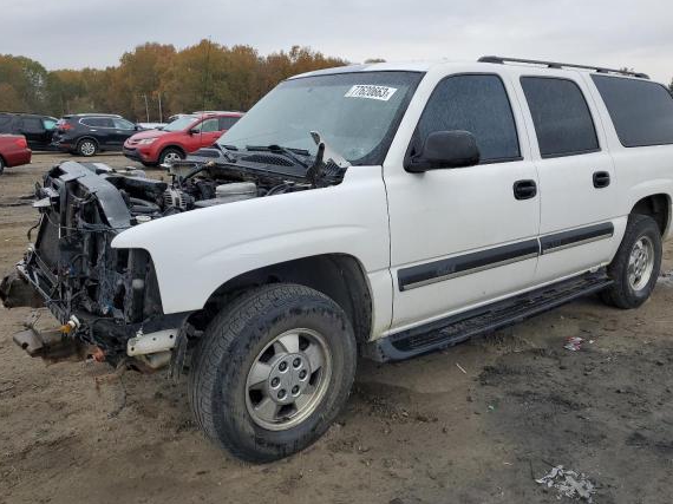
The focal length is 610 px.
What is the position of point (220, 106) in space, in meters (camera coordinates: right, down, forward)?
(-3.56, -4.46, 18.63)

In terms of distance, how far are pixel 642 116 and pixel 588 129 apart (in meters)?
0.89

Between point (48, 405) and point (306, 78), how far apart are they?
8.59 ft

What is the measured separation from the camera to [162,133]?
16.4 meters

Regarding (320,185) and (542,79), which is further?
(542,79)

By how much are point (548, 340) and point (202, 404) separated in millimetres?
2836

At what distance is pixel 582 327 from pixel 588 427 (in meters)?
1.67

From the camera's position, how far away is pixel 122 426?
3315mm

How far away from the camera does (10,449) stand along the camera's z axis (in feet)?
10.2

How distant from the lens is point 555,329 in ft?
15.5

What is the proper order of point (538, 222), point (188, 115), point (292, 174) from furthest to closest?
1. point (188, 115)
2. point (538, 222)
3. point (292, 174)

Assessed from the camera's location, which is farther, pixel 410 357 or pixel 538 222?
pixel 538 222

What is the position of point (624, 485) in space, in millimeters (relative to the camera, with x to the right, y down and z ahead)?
(1317, 1070, 2760)

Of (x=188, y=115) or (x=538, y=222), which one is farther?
(x=188, y=115)

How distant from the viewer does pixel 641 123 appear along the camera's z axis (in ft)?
15.9

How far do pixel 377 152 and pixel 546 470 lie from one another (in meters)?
1.77

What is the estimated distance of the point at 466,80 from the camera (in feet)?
11.8

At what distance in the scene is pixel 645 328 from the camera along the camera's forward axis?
4754 millimetres

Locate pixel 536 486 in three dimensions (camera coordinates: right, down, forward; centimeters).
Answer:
(91, 107, 276)

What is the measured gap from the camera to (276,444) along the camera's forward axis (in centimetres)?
293

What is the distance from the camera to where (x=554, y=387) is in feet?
12.3

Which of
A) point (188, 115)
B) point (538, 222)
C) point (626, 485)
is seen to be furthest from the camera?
point (188, 115)

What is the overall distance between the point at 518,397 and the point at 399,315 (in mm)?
965
